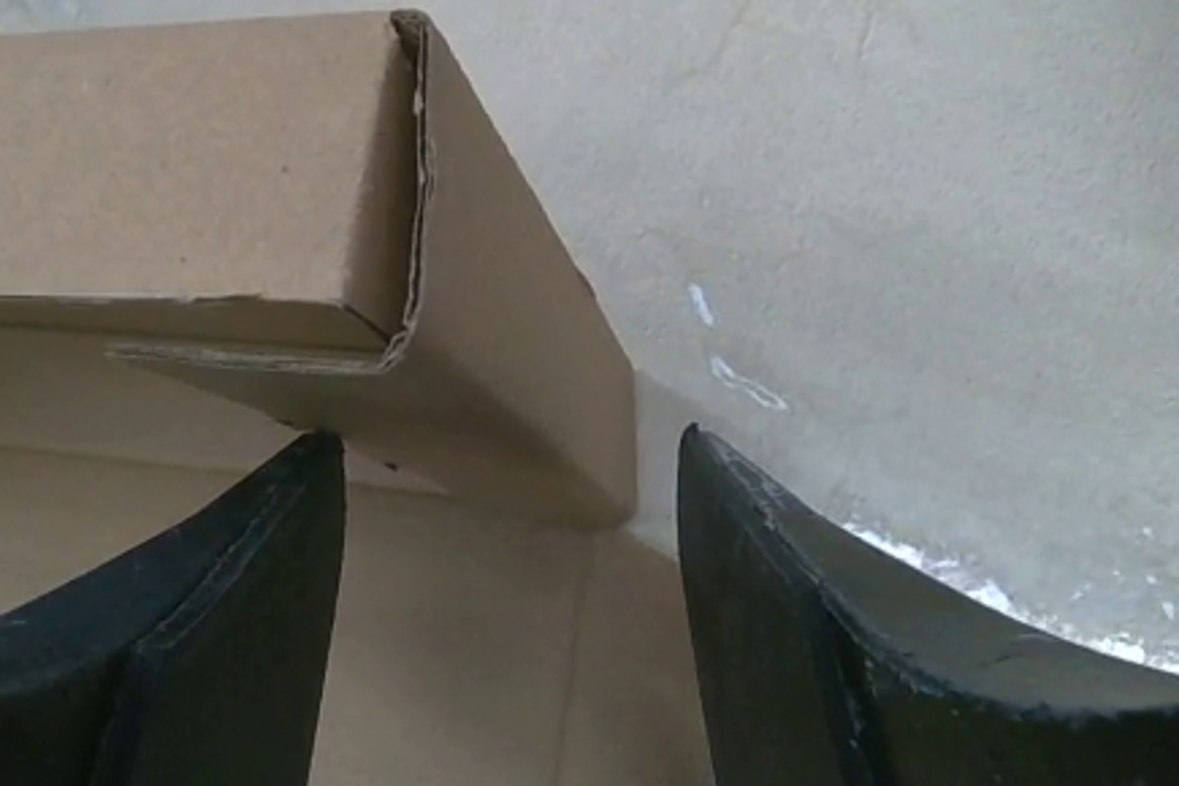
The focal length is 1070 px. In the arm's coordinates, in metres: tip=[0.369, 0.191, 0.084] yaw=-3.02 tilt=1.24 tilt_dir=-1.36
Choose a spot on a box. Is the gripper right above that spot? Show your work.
Box: at (39, 266)
Where the gripper would land: (504, 453)
Gap right in the picture ≈ -0.031 m
Gap up in the picture ≈ 0.007 m
Picture right, in the arm's axes = (cos(yaw), sin(yaw)) = (cos(-3.02), sin(-3.02)) = (-0.993, -0.121)
Picture up, in the arm's axes = (-sin(yaw), cos(yaw)) = (0.121, -0.993)
Move = gap right * picture right + gap up * picture up = -0.031 * (-0.993, -0.121) + 0.007 * (0.121, -0.993) = (0.032, -0.003) m
New position = tip + move = (0.369, 0.191) + (0.032, -0.003) = (0.401, 0.188) m
Distance to move = sqrt(0.032^2 + (-0.003)^2) = 0.032 m
Lined up (within 0.02 m)? 0.032 >= 0.02, so no
